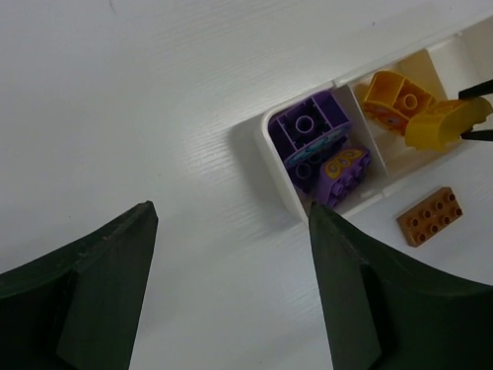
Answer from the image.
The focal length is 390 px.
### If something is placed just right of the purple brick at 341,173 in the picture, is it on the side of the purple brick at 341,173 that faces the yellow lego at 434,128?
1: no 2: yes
2

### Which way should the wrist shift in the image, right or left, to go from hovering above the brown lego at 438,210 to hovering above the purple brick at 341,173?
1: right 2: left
2

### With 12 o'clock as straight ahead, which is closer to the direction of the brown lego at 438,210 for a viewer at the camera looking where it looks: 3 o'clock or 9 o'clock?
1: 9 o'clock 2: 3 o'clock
2

